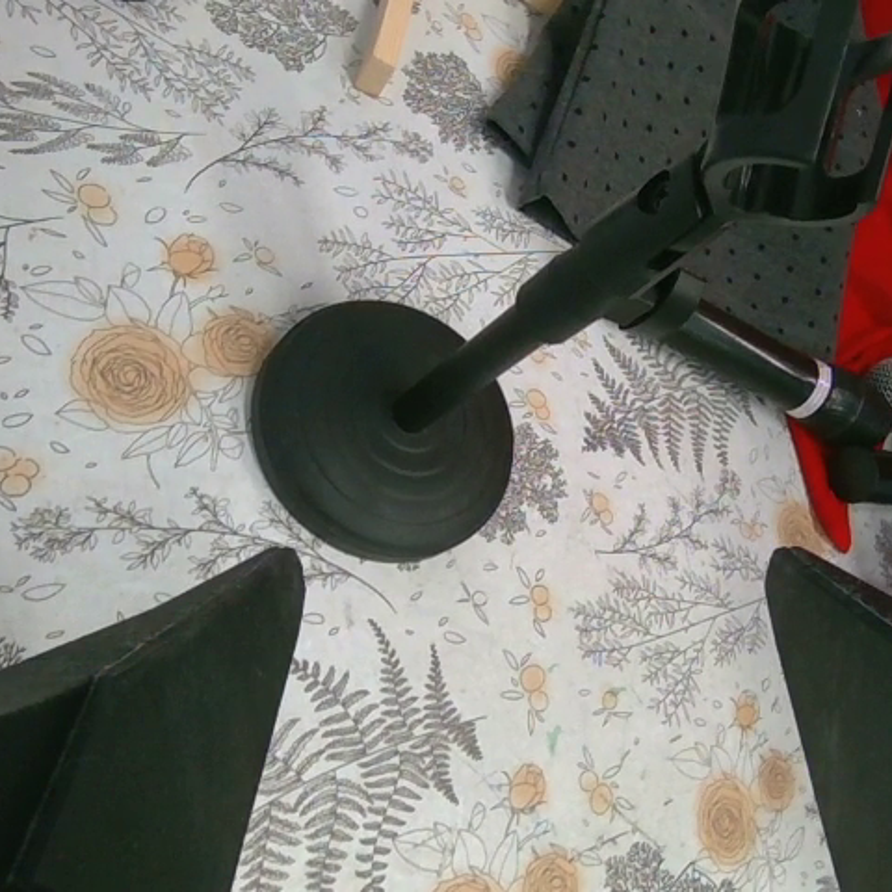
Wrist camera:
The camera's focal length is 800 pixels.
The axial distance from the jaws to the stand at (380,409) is 5 in.
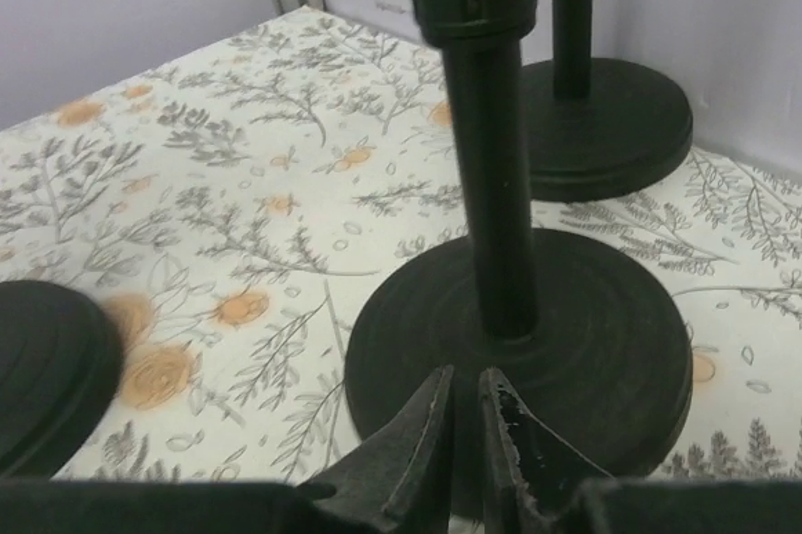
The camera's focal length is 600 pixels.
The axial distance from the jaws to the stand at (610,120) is 6 in.
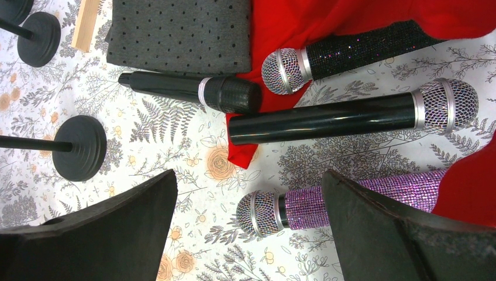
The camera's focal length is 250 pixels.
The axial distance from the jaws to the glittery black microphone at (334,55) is 6 in.
